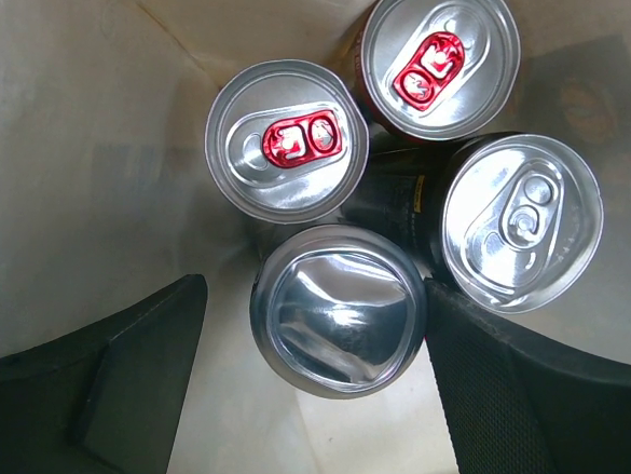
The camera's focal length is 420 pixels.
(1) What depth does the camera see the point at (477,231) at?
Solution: About 0.128 metres from the camera.
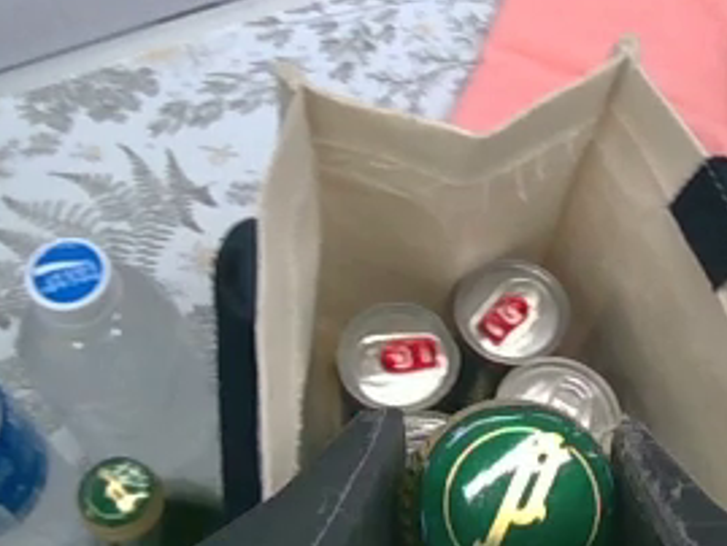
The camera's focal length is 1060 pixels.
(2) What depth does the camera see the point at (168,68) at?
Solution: About 0.691 metres from the camera.
